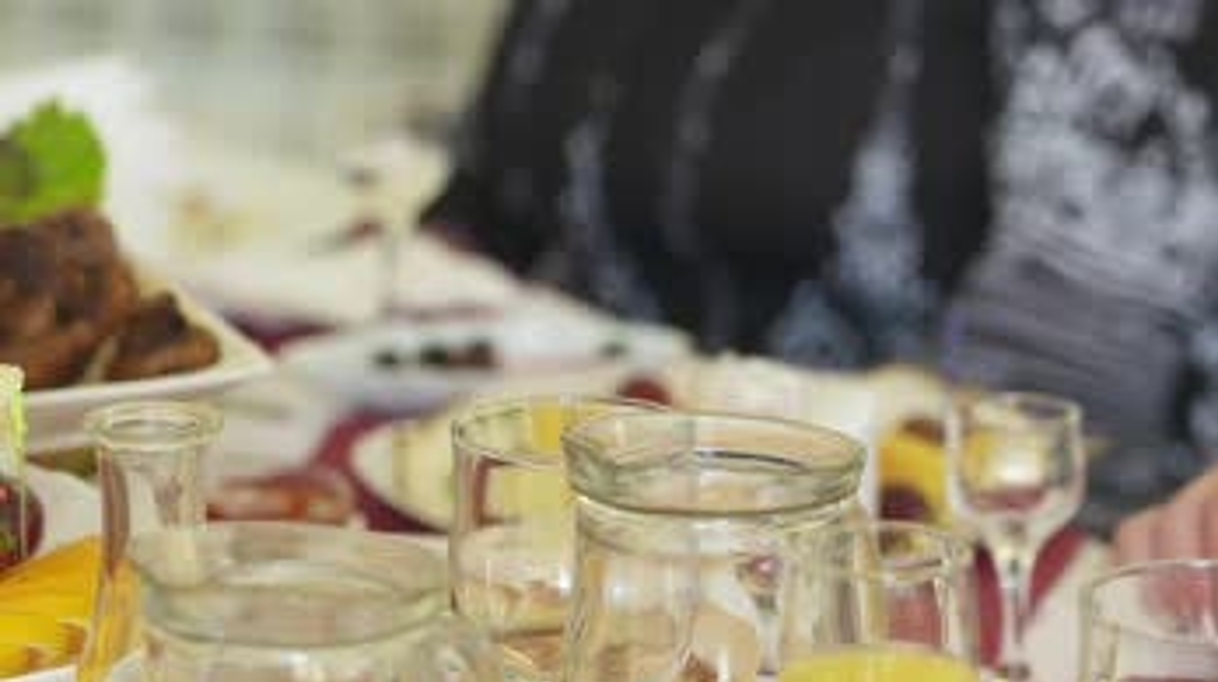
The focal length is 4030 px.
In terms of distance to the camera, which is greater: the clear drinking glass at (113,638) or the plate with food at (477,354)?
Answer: plate with food
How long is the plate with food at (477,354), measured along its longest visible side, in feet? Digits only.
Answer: 0.8
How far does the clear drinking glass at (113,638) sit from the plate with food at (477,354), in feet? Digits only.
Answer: 3.4
